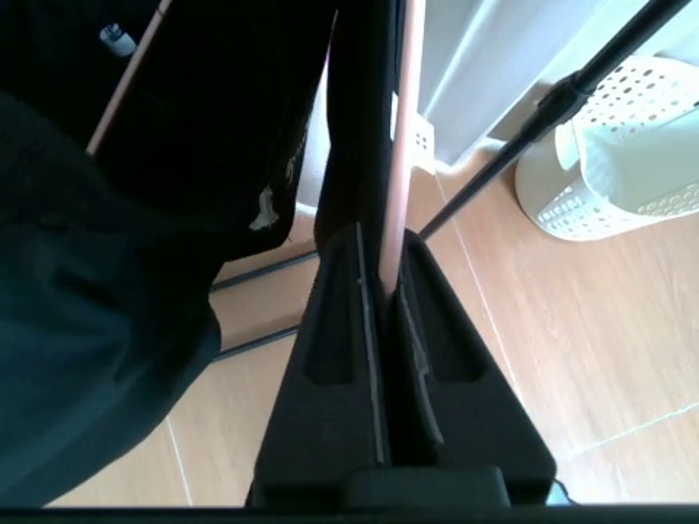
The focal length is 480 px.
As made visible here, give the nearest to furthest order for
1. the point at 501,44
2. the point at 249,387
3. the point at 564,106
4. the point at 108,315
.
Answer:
the point at 108,315 → the point at 564,106 → the point at 501,44 → the point at 249,387

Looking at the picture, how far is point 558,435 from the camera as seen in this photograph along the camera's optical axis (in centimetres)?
119.5

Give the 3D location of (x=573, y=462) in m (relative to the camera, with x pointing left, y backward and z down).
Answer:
(-0.556, -1.183, 0.501)

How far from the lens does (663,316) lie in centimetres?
128.9

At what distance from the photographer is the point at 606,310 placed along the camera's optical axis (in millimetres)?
1279

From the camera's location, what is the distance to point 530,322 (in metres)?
1.251

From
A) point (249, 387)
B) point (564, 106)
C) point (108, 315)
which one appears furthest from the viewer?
point (249, 387)

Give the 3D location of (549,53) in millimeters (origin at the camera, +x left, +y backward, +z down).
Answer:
(-312, -744, -328)

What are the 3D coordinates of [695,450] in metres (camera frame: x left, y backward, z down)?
(-0.886, -1.218, 0.485)

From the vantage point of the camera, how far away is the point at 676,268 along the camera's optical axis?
1.322 metres

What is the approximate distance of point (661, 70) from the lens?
1.047m

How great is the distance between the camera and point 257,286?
1.203 meters

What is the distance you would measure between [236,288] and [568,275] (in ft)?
2.907

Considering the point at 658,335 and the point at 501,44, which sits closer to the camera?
the point at 501,44

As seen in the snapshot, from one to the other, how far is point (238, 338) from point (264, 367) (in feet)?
0.320

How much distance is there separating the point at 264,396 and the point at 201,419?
157 millimetres

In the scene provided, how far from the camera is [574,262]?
1.298m

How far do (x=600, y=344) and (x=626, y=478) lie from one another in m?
0.334

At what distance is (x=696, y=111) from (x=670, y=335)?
0.580 metres

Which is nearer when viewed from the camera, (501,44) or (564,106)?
(564,106)

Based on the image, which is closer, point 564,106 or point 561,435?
point 564,106

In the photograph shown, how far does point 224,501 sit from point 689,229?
1435 mm

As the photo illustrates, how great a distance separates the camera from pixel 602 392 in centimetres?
123.0
